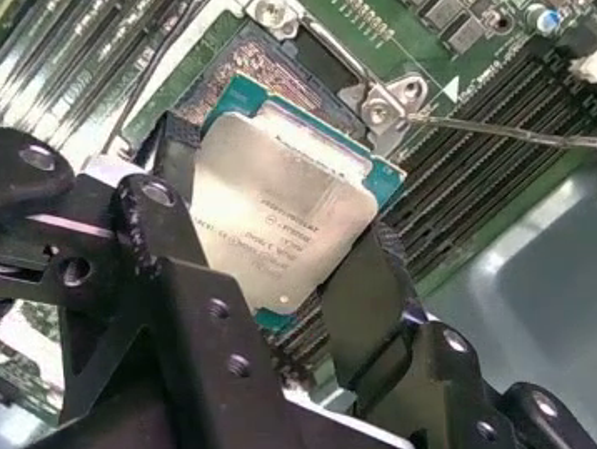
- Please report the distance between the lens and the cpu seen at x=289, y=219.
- 5.9 inches
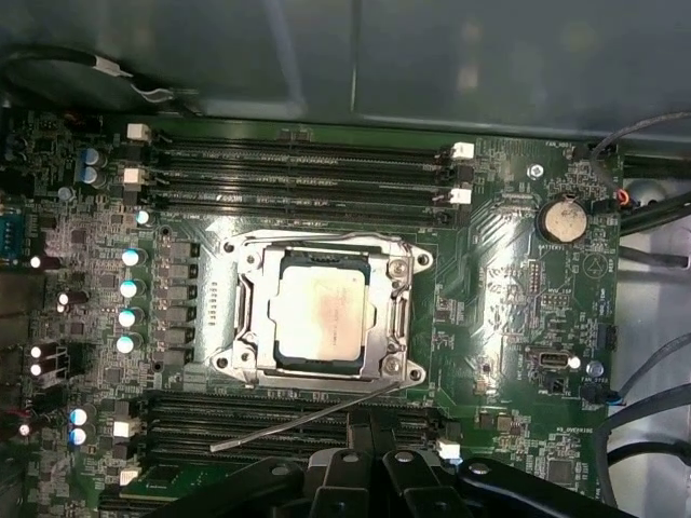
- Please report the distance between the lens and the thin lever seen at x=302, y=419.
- 8.2 inches
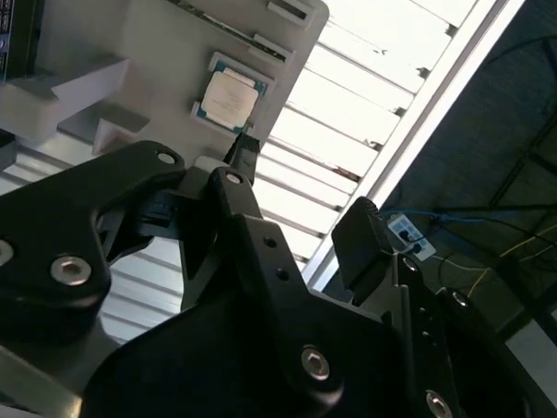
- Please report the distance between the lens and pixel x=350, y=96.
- 13.5 inches
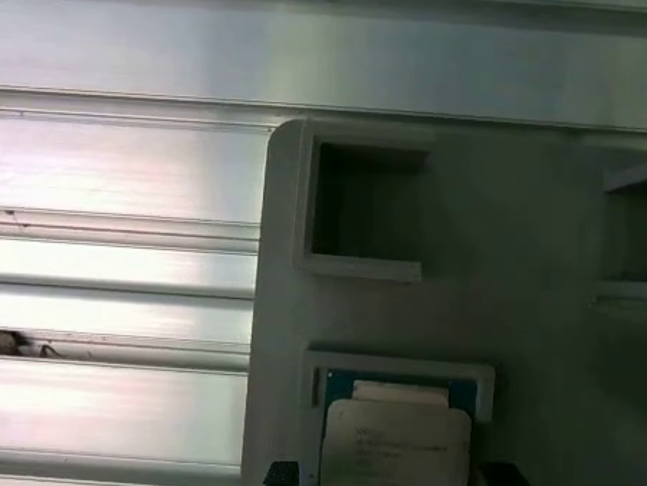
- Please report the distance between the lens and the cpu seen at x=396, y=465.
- 6.5 inches
